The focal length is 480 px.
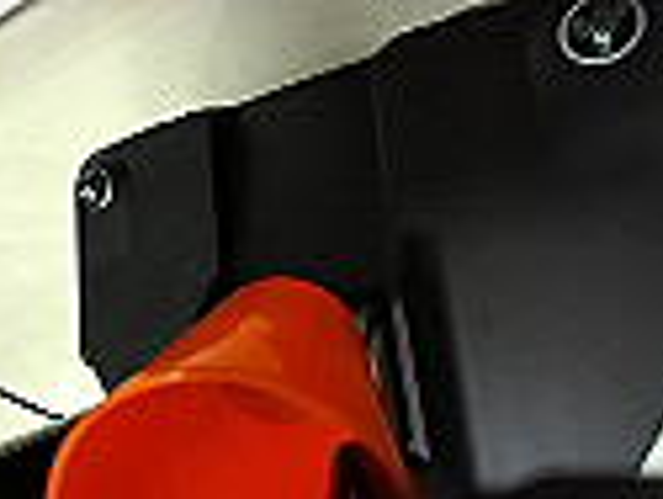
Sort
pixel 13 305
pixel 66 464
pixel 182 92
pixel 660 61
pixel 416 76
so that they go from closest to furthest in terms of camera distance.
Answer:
1. pixel 66 464
2. pixel 660 61
3. pixel 416 76
4. pixel 182 92
5. pixel 13 305

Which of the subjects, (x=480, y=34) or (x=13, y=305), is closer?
(x=480, y=34)

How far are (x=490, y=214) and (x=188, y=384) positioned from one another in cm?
30.1

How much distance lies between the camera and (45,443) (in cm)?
25.3

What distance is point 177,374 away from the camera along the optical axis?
0.12m

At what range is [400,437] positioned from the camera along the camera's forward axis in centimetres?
35.7

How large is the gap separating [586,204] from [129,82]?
84.3 centimetres

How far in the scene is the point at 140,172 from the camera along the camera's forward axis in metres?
0.56

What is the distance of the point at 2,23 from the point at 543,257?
1250 mm

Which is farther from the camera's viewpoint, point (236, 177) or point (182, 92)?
point (182, 92)

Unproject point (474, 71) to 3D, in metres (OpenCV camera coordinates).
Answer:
(0.116, -0.146, 0.400)

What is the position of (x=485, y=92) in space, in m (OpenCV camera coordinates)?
(0.124, -0.127, 0.396)

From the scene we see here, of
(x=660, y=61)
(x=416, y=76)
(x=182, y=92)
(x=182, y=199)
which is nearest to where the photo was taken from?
(x=660, y=61)

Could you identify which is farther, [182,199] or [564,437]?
[182,199]

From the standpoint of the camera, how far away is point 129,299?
55.8 cm

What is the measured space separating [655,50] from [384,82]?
0.643 feet

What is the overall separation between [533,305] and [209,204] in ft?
1.09

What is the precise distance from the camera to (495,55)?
394mm

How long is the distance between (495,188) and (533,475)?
21.6 centimetres

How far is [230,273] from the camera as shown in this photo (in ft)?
1.71

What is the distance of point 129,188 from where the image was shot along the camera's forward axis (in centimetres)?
57.0

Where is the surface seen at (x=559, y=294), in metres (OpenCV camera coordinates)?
(0.170, 0.034, 0.370)

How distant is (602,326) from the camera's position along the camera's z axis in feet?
1.18
